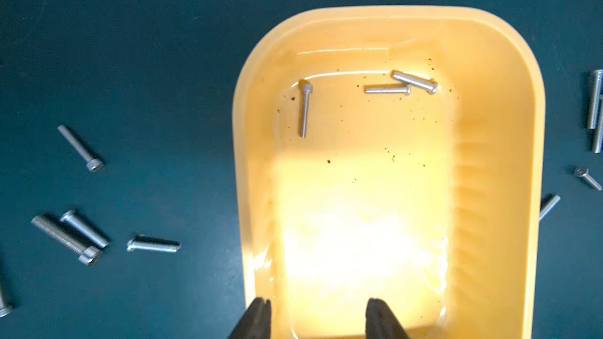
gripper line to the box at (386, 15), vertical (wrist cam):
up: 9.2 centimeters
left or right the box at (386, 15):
right
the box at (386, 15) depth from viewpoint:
12.8 centimeters
